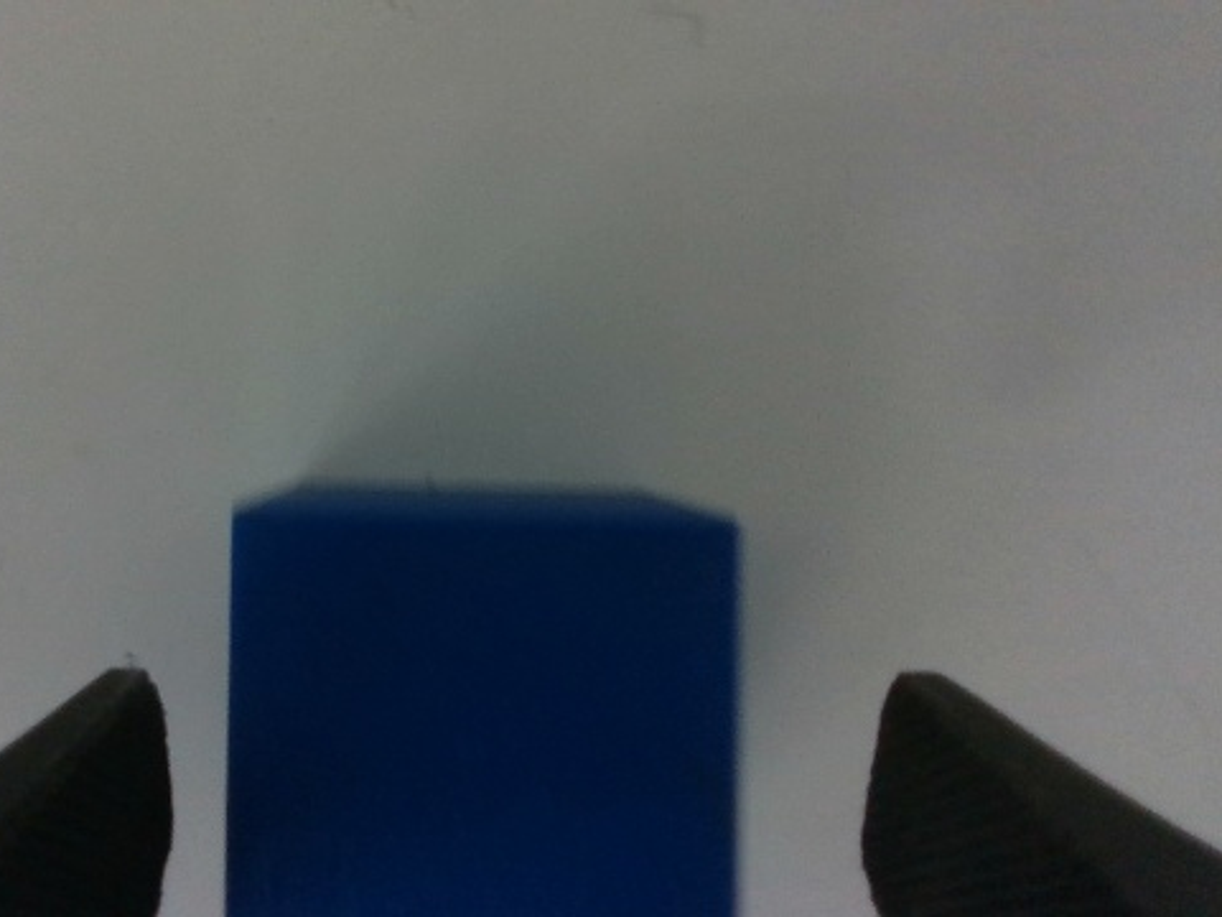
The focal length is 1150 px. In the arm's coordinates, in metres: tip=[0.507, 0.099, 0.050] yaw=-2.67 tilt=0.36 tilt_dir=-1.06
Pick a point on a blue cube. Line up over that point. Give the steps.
Blue cube: at (484, 701)
Going straight down, the gripper lands at: (515, 751)
Offset right in the image ~ -0.004 m
Offset up in the image ~ 0.005 m
Image right, in the arm's axes = (cos(yaw), sin(yaw)) = (cos(-2.67), sin(-2.67)) = (-0.891, -0.454)
Image up, in the arm's axes = (-sin(yaw), cos(yaw)) = (0.454, -0.891)
Move = offset right * image right + offset up * image up = -0.004 * (-0.891, -0.454) + 0.005 * (0.454, -0.891) = (0.006, -0.003) m
Goal = tip + move = (0.507, 0.099) + (0.006, -0.003) = (0.513, 0.096) m
Length of the move = sqrt(0.006**2 + (-0.003)**2) = 0.007 m
Lined up to begin with (within 0.02 m)? 0.007 < 0.02, so yes
